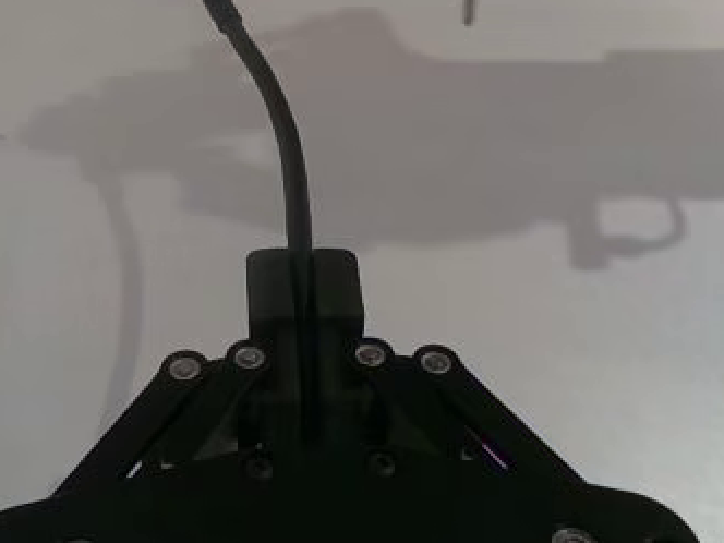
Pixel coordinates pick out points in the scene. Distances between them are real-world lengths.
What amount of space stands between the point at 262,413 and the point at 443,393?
3.1cm

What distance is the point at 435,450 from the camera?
0.471 feet

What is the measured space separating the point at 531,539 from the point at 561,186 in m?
0.179

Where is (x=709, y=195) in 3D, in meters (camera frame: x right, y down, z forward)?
(0.108, -0.024, 0.279)

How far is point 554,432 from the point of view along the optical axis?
0.233 m

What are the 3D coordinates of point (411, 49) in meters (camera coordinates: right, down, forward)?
(0.017, -0.077, 0.296)

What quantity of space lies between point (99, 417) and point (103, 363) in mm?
15

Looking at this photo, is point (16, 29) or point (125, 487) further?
point (16, 29)

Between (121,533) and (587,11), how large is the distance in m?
0.270

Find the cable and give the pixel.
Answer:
[280,127]

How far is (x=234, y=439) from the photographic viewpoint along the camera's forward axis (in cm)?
14.5

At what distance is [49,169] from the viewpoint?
0.249 m

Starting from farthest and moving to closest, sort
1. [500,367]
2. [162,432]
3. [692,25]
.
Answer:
[692,25] > [500,367] > [162,432]

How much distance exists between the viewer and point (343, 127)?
0.275 m

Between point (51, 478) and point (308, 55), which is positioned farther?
point (308, 55)

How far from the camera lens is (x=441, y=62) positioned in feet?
0.967

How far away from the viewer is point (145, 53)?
28.0 centimetres

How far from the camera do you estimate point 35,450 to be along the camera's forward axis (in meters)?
0.206
